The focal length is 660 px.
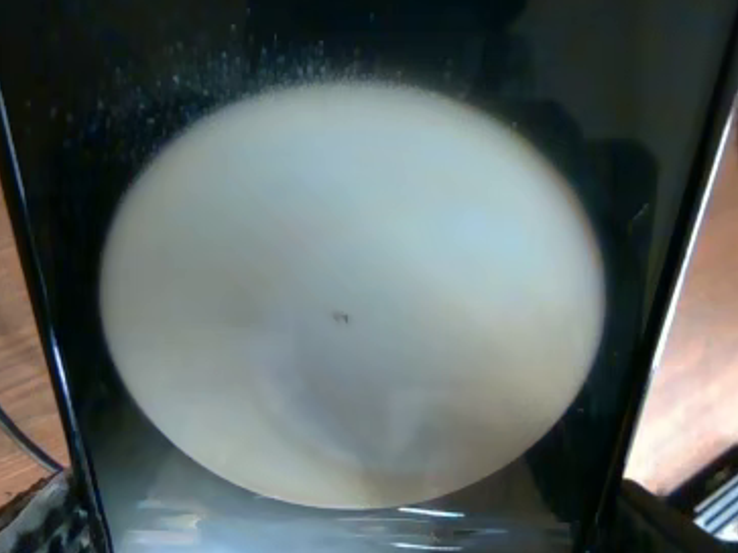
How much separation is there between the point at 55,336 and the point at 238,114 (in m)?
0.035

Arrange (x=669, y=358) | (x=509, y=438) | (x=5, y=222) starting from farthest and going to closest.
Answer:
(x=669, y=358) > (x=5, y=222) > (x=509, y=438)

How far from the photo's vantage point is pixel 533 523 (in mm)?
92

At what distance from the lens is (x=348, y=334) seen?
7.8 centimetres

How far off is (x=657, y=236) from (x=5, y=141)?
0.069 m

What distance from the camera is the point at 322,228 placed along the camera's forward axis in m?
0.071

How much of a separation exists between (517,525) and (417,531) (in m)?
0.014

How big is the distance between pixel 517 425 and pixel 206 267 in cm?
4.3

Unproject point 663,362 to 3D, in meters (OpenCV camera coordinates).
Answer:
(0.223, 0.066, 0.503)

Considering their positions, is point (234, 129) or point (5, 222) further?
point (5, 222)

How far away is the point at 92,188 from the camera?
6.9 centimetres

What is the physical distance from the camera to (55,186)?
2.69 inches

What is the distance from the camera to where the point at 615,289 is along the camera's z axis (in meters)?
0.076

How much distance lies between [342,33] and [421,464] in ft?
0.177

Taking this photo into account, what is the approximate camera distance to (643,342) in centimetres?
7.9

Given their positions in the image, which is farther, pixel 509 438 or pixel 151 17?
pixel 509 438

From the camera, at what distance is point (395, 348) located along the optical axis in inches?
3.09

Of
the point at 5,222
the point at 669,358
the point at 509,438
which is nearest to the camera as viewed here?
the point at 509,438

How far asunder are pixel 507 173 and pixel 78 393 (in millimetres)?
57

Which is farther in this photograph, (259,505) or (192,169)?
(259,505)

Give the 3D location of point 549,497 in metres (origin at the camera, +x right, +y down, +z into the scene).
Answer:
(0.024, 0.030, 0.089)

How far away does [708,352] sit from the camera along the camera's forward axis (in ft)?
1.755

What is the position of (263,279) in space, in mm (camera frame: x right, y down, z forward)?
(-12, 0, 74)
